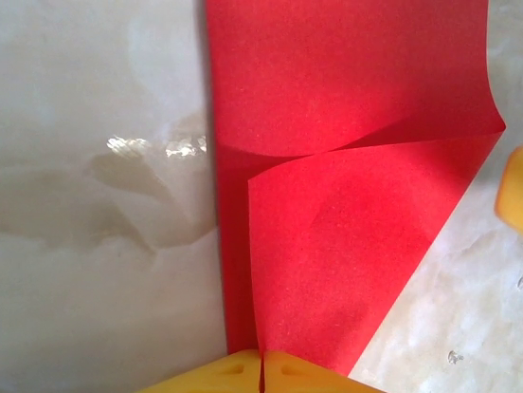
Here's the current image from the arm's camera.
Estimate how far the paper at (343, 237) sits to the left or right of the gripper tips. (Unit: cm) 2.1 right
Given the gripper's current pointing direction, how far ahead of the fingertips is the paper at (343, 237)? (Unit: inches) 0.8
